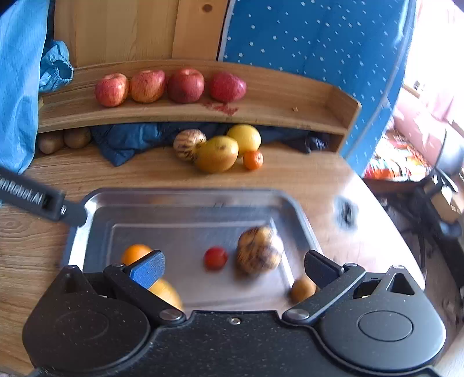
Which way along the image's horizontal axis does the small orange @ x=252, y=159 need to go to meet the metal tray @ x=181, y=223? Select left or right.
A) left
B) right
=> A)
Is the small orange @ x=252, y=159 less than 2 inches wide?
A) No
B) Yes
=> B)
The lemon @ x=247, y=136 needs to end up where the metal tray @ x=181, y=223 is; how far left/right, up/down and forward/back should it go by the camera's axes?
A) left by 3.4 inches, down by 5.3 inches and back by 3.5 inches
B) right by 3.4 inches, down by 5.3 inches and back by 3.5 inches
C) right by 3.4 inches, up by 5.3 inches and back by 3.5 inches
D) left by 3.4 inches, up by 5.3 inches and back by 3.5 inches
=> A)
